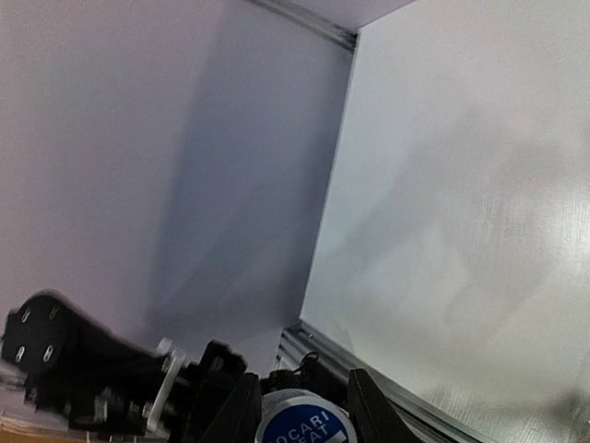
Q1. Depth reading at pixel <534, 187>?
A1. 28.7cm.

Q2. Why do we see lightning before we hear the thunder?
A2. Light travels much faster through air than sound does.

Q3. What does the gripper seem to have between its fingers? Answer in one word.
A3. Bottle

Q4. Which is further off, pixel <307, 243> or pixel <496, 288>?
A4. Pixel <307, 243>.

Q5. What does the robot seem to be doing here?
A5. It seems to be gripping and moving a drink container.

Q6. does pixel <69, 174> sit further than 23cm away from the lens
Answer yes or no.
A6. Yes.

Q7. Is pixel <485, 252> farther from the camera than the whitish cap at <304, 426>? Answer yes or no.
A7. Yes.

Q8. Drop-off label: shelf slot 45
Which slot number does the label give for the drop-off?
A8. Slot 45

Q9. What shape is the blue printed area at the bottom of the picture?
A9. Round, like a disc

